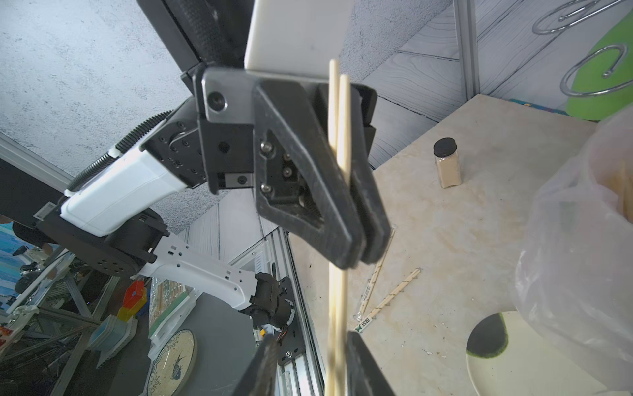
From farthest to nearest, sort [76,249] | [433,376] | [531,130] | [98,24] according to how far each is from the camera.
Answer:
[531,130] > [98,24] > [433,376] > [76,249]

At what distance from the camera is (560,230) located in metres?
0.195

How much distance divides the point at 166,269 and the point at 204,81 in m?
0.353

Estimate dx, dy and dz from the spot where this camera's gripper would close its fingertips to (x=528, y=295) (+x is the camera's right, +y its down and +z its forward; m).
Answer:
(0.193, 0.020, 0.103)

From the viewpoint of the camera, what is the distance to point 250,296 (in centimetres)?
44.7

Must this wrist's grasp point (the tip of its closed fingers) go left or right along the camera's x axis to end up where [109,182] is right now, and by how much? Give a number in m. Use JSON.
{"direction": "left", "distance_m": 0.226}

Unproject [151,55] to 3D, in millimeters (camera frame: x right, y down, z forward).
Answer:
(-322, -290, 444)

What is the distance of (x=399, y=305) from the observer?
1.415 feet

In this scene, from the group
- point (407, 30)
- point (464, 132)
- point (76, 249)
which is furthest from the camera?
point (464, 132)

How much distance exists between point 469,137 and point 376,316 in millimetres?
478

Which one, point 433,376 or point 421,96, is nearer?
point 433,376

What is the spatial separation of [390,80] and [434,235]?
15.70 inches

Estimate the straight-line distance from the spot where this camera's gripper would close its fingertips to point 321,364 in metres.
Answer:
0.424

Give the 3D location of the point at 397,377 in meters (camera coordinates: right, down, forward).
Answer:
(0.142, 0.259, 0.371)

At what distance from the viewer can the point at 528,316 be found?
0.198 metres

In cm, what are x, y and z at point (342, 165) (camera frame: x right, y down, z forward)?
(1.0, -1.4, 7.5)

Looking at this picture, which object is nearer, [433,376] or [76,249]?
[76,249]

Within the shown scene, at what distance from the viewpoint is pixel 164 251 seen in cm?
35.5

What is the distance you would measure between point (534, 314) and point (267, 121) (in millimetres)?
266

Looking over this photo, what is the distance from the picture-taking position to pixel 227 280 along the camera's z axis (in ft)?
1.390

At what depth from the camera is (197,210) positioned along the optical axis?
662 millimetres

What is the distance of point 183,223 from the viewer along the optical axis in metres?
0.678

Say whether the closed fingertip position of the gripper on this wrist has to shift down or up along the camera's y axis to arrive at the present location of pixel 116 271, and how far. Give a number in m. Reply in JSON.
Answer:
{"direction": "down", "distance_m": 0.034}

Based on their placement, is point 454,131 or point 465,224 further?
point 454,131

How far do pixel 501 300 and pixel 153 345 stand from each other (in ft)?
3.052

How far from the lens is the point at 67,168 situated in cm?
52.6

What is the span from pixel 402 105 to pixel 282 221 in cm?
67.2
